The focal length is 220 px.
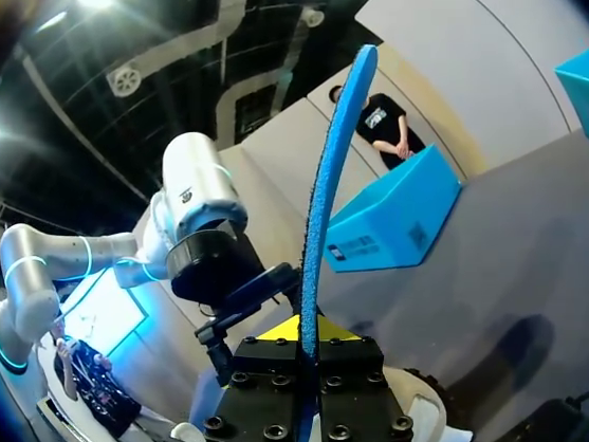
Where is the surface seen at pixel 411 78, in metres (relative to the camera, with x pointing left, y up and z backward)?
(-1.104, 1.419, -1.625)

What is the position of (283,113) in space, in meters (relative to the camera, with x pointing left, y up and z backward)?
(0.114, 1.038, -1.977)

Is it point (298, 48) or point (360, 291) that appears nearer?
point (360, 291)

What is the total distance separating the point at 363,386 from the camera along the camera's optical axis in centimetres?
5.6

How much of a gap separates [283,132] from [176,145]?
1.821 meters

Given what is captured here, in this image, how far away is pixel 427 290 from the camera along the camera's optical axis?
28.5cm

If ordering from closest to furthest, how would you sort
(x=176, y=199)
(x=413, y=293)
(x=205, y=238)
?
(x=205, y=238)
(x=176, y=199)
(x=413, y=293)

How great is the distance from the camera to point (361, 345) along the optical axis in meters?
0.075

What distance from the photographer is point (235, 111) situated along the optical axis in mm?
4857

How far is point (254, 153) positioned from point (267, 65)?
3658 millimetres

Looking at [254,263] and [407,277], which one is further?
[407,277]

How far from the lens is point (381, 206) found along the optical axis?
0.366 m

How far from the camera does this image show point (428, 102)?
1.641 meters

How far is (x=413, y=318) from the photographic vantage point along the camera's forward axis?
25.6 cm

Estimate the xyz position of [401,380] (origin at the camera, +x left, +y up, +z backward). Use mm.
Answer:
(-63, -95, -96)

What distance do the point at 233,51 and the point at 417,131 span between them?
3899mm

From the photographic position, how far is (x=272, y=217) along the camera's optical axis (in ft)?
6.008

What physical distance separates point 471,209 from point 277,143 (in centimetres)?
184.1

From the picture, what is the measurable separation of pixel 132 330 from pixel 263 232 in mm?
1451

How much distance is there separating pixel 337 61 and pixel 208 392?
5.527m

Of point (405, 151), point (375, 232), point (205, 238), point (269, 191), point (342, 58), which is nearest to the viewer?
point (205, 238)

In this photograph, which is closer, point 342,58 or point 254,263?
point 254,263

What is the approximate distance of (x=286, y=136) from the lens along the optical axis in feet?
6.485
